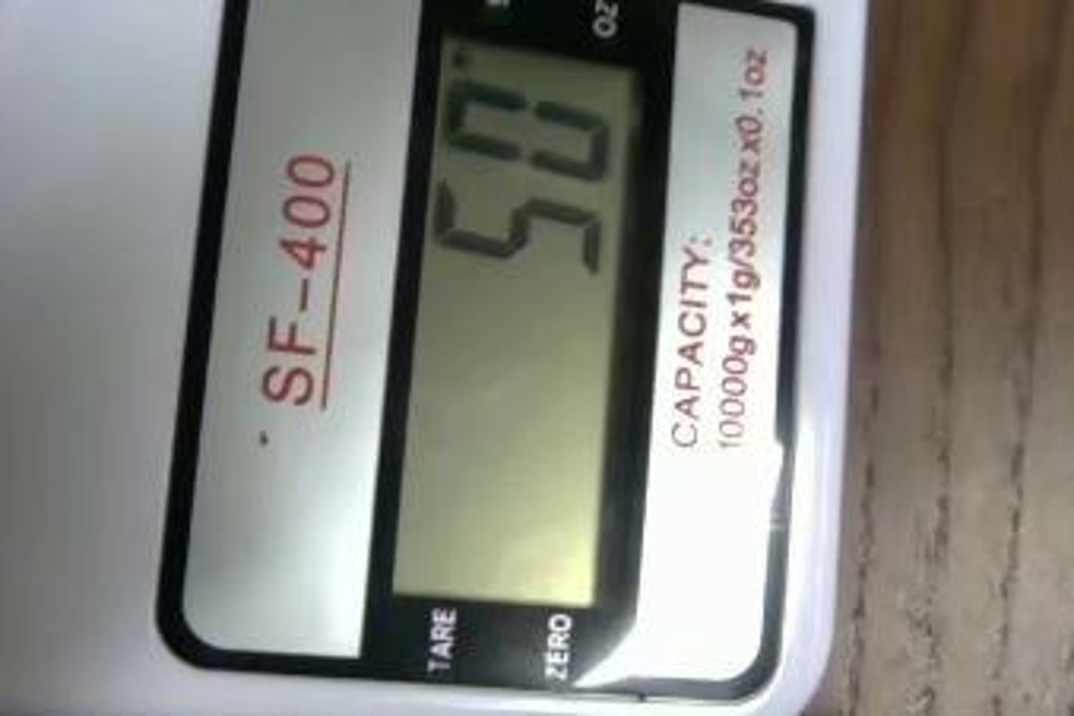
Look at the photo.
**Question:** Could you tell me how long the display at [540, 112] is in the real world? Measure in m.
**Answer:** A ruler laid along the display at [540, 112] would read about 0.052 metres.

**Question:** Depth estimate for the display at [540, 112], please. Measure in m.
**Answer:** Measured from the camera, the display at [540, 112] is 0.098 metres away.

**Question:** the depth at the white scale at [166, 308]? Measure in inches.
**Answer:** Measured from the camera, the white scale at [166, 308] is 3.5 inches away.

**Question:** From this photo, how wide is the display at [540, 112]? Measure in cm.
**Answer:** The real-world width of the display at [540, 112] is close to 1.9 centimetres.

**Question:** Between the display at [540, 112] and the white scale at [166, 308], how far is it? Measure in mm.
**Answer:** In the real scene, the white scale at [166, 308] and the display at [540, 112] are separated by 39 millimetres, point to point.

